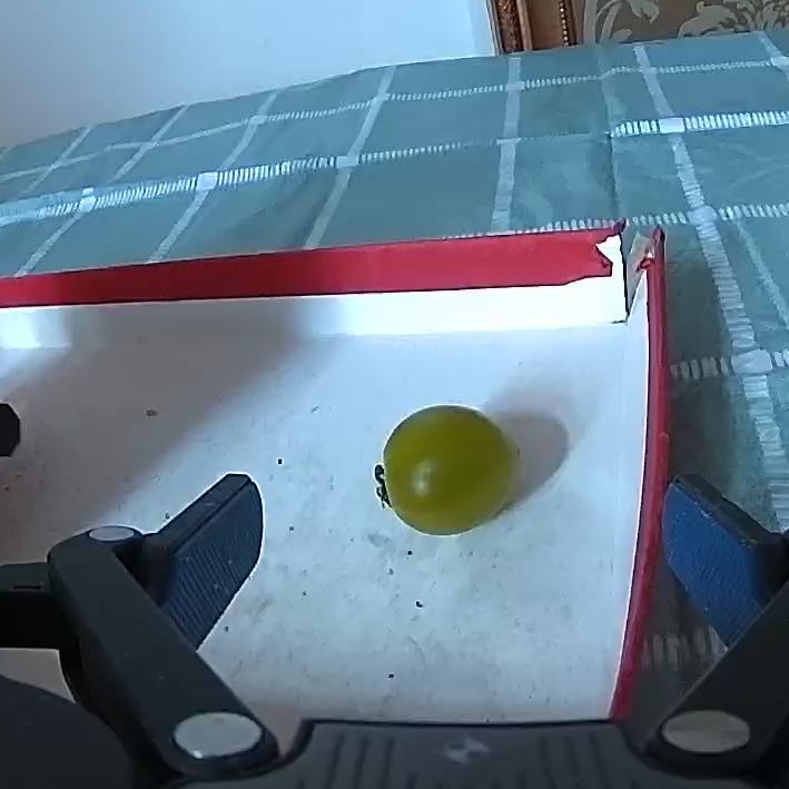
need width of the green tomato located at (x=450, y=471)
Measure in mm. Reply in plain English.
The breadth of the green tomato located at (x=450, y=471) is about 34 mm.
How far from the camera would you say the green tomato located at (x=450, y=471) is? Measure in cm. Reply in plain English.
The green tomato located at (x=450, y=471) has a depth from the camera of 20.5 cm.
